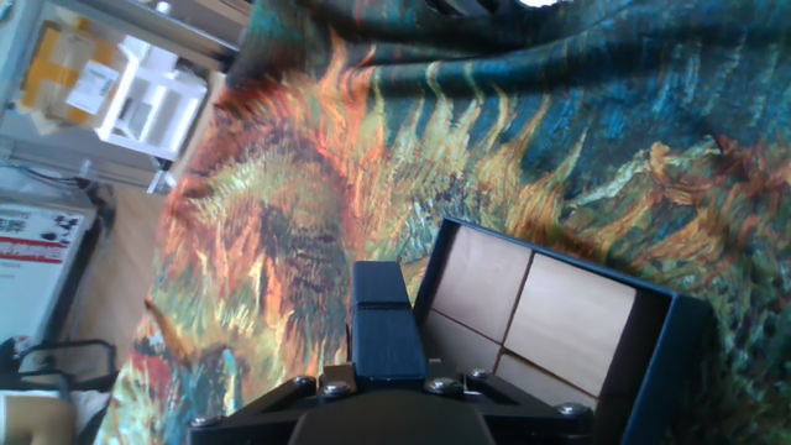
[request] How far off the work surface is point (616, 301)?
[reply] It's 0.059 meters up.
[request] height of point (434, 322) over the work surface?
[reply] Its height is 0.062 meters.
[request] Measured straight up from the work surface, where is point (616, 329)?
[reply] It's 0.059 meters up.
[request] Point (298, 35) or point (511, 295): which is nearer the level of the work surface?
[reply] It's point (298, 35).
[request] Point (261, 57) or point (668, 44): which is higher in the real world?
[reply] It's point (261, 57).
